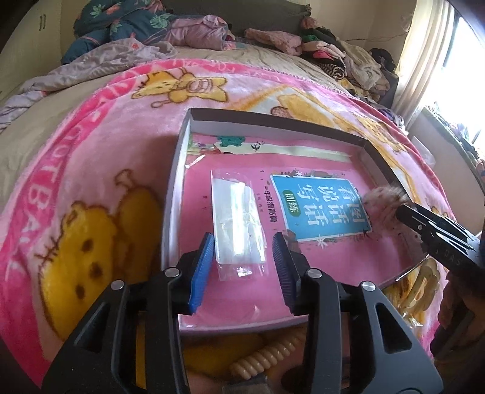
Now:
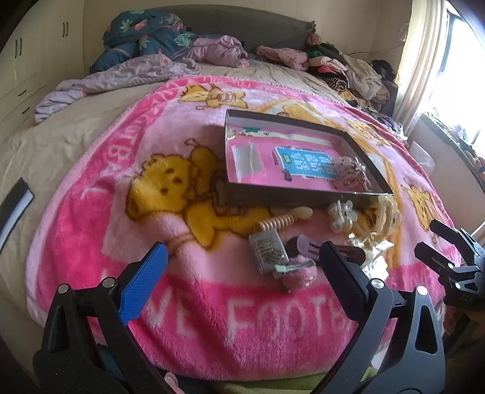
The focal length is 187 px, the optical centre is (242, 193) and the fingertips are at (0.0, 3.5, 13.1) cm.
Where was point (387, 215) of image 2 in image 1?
[426, 291]
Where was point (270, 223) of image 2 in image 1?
[255, 363]
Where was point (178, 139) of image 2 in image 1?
[106, 171]
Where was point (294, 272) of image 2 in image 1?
out of view
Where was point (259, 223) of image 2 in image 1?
[236, 366]
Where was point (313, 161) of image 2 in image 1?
[332, 201]
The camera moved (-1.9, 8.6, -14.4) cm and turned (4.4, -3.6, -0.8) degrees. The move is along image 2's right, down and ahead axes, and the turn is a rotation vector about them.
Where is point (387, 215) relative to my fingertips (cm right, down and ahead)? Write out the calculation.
In image 1: (426, 291)
Lens distortion: too large to triangulate
Depth by eye ~ 22.7 cm
Right of the camera ~ 22.8 cm
Down from the camera ~ 3.6 cm
From the fingertips = (right, down, depth) - fingertips = (22.8, 3.6, 22.7) - (0.0, 3.5, 13.1) = (22.8, 0.1, 9.6) cm
Between the fingers? no
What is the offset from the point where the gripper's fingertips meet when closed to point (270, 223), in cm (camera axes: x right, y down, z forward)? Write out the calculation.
In image 1: (255, 363)
Lens distortion: too large to triangulate
Depth by eye ~ 21.6 cm
Right of the camera = (x - centre x) * depth / focal length = (270 - 242) * 21.6 / 187 = 3.2 cm
Down from the camera = (y - centre y) * depth / focal length = (223 - 193) * 21.6 / 187 = 3.5 cm
From the fingertips = (right, down, depth) - fingertips = (3.2, 3.5, 21.6) - (0.0, 3.5, 13.1) = (3.2, 0.0, 8.5) cm
Between the fingers? no
